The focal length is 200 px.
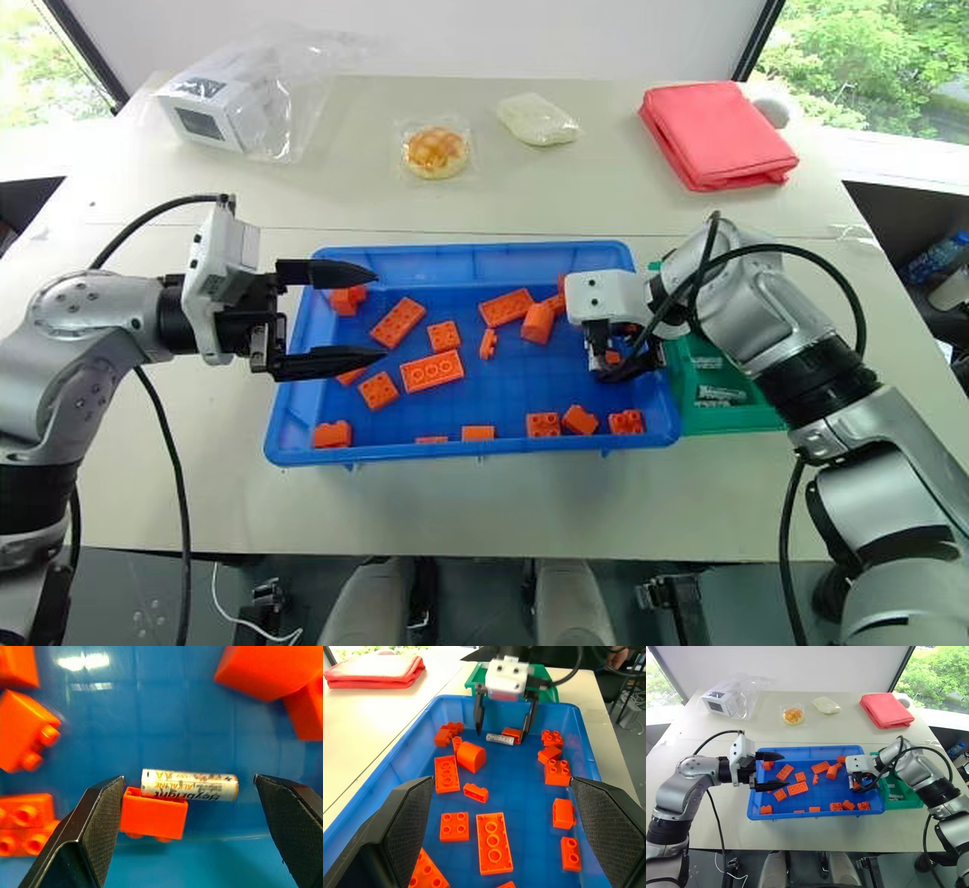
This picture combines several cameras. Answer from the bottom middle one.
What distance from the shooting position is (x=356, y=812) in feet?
0.570

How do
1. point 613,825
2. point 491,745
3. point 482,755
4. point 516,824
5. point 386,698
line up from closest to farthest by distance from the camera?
point 613,825 < point 516,824 < point 482,755 < point 491,745 < point 386,698

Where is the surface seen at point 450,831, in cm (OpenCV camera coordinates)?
(-3.4, 6.4, 20.3)

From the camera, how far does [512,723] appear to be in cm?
32.8

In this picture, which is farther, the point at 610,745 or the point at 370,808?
the point at 610,745

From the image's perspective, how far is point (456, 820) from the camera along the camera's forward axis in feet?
0.703

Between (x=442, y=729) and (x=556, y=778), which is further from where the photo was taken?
(x=442, y=729)

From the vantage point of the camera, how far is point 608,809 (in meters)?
0.071

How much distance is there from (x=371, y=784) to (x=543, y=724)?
260 mm

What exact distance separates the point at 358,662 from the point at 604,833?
73.9 centimetres

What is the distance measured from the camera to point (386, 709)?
43.2 cm

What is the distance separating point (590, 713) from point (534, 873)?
0.354 meters

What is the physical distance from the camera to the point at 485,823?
209 millimetres

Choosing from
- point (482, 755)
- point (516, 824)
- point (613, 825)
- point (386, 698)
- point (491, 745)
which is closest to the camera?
point (613, 825)

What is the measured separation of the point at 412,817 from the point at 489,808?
0.167m

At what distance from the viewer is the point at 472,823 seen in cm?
22.1

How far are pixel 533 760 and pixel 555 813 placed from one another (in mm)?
97

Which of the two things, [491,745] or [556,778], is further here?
[491,745]

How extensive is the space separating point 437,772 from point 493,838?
0.384 ft

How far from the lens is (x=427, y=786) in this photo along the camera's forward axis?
0.295 feet

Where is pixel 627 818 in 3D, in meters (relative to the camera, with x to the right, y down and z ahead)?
(0.045, 0.016, 0.062)

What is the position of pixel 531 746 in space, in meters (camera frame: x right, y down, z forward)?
(0.075, -0.035, 0.310)

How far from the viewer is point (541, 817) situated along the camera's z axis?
0.225 meters
